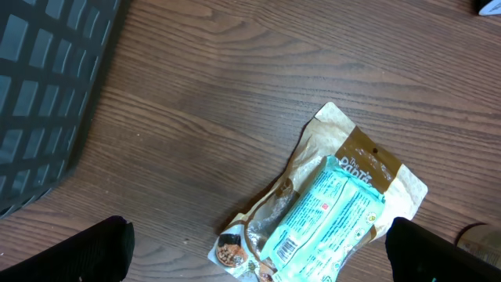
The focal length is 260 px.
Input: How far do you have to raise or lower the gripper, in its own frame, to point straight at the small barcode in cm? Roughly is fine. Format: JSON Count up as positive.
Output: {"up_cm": -14}
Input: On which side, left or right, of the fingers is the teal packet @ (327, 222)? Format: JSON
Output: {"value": "right"}
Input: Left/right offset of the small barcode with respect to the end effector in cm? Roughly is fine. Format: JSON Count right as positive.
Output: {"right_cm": 4}
